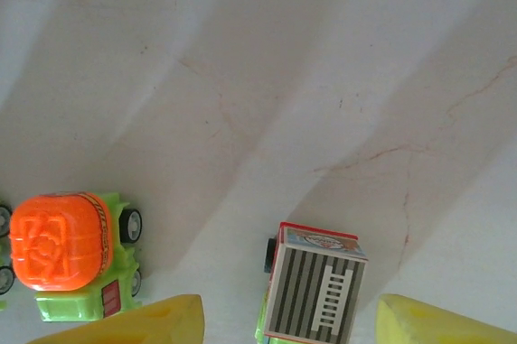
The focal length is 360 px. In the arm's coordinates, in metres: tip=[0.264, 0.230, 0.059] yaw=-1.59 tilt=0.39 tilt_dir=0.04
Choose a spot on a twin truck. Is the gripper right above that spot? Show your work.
Twin truck: pixel (314, 264)
Going straight down, the gripper lands at: (291, 300)
Offset right in the picture ~ 0.007 m
Offset up in the picture ~ 0.010 m
Picture right, in the arm's axes = (cos(yaw), sin(yaw)) = (cos(-1.59), sin(-1.59)) = (-0.019, -1.000)
Picture up, in the arm's axes = (-sin(yaw), cos(yaw)) = (1.000, -0.019)
Move = offset right * picture right + offset up * picture up = 0.007 * (-0.019, -1.000) + 0.010 * (1.000, -0.019) = (0.010, -0.007) m
Target = tip + move = (0.264, 0.230) + (0.010, -0.007) = (0.274, 0.223) m
Length of the move = sqrt(0.010**2 + (-0.007)**2) = 0.012 m
Lined up (within 0.02 m)? 0.012 < 0.02, so yes
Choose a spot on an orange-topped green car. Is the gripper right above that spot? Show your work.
Orange-topped green car: pixel (71, 257)
Going straight down, the gripper lands at: (291, 300)
Offset right in the picture ~ -0.064 m
Offset up in the picture ~ 0.011 m
Picture right, in the arm's axes = (cos(yaw), sin(yaw)) = (cos(-1.59), sin(-1.59)) = (-0.019, -1.000)
Picture up, in the arm's axes = (-sin(yaw), cos(yaw)) = (1.000, -0.019)
Move = offset right * picture right + offset up * picture up = -0.064 * (-0.019, -1.000) + 0.011 * (1.000, -0.019) = (0.012, 0.064) m
Target = tip + move = (0.264, 0.230) + (0.012, 0.064) = (0.276, 0.294) m
Length of the move = sqrt(0.012**2 + 0.064**2) = 0.065 m
Lined up (within 0.02 m)? 0.065 >= 0.02, so no
